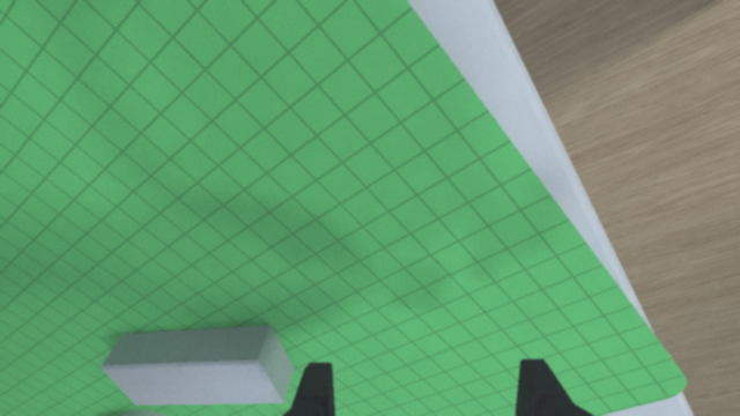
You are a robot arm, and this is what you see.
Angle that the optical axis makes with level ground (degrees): 52°
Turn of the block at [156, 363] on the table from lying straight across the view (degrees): 14°
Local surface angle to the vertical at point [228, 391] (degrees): 90°
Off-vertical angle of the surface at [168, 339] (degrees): 0°
